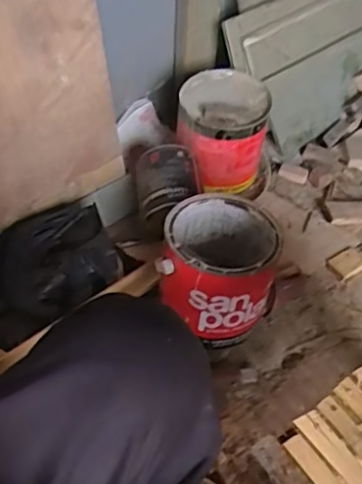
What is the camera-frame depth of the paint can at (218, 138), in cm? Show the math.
Edges: (223, 68), (223, 192)
True size parallel to the image plane ≈ 21.7 cm
Size in pixels = 192 - 68 = 124 px
Focal length ≈ 590 px
Distance from the camera = focal length * true size / size in pixels = 590 * 21.7 / 124 = 103.2 cm
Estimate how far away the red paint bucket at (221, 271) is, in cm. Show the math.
Edges: (220, 193), (220, 349)
True size parallel to the image plane ≈ 21.8 cm
Size in pixels = 349 - 193 = 156 px
Distance from the camera = focal length * true size / size in pixels = 590 * 21.8 / 156 = 82.4 cm
